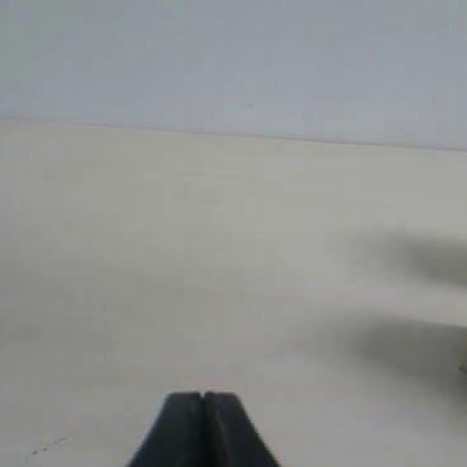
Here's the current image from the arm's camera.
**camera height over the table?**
26.7 cm

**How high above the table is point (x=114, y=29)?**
10.1 cm

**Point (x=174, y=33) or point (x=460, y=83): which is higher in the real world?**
point (x=174, y=33)

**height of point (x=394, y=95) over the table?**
5.1 cm

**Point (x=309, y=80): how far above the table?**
6.2 cm

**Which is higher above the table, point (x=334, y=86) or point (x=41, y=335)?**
point (x=334, y=86)

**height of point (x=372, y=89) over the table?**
5.6 cm

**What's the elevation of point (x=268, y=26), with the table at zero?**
11.2 cm

